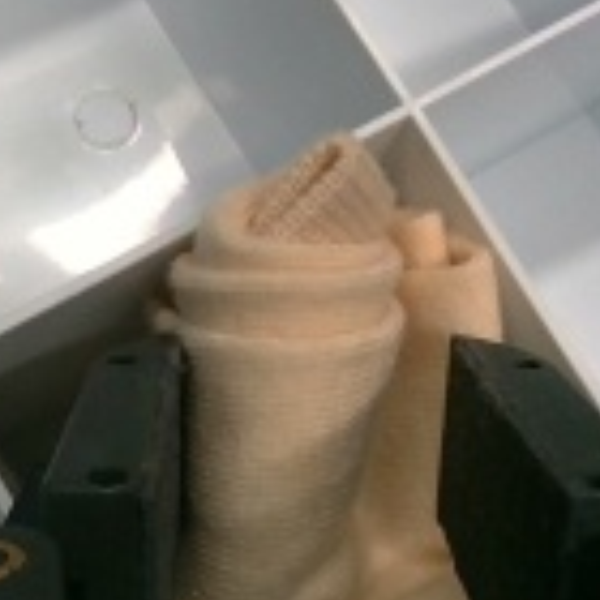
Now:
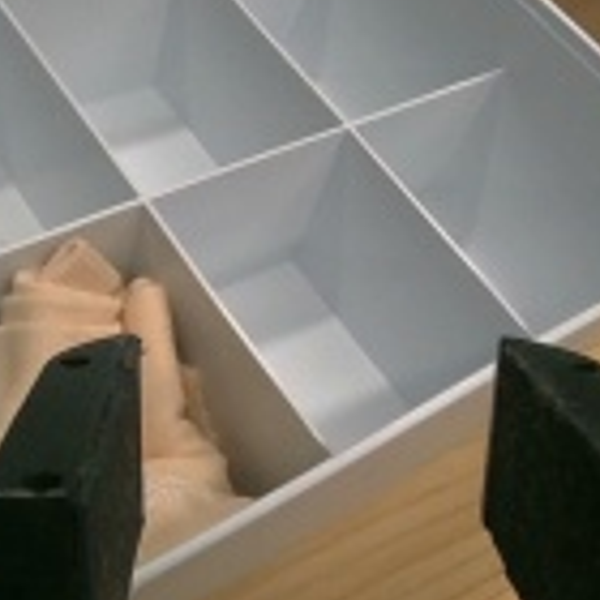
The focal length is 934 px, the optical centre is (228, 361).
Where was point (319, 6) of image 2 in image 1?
out of view
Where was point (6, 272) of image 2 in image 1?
[152, 268]
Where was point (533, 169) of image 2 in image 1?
out of view
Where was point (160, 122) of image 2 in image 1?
out of view
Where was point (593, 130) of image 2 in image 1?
out of view
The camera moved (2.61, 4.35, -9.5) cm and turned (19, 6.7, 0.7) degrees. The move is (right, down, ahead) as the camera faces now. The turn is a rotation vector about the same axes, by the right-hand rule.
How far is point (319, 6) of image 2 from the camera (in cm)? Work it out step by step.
Same point in image 1: out of view, so can't triangulate
Depth ≈ 30.9 cm
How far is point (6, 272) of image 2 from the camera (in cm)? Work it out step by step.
Same point in image 1: (152, 268)
Lens distortion: small
With the camera's turn undone = (152, 268) rotated by (-19, -6.7, -0.7) degrees = (37, 585)
Parallax in y = 585 - 272 = 313 px
Pixels from centre = 585 - 361 = 224 px
Depth = (focal length × move down - pixels from centre × move ahead) / parallax = (934 × 4.35 - 224 × (-9.5)) / 313 = (4062.9 - (-2128)) / 313 = 6190.9 / 313 = 19.8 cm
